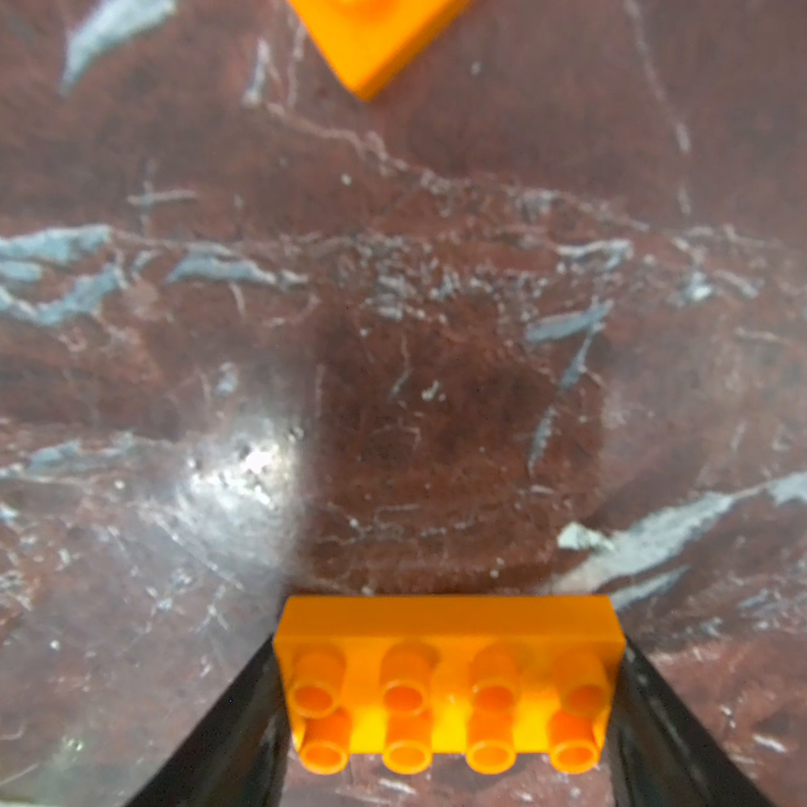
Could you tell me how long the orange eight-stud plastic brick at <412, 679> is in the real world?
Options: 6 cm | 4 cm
6 cm
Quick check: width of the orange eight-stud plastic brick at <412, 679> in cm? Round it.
3 cm
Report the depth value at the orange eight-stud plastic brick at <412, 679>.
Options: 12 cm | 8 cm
8 cm
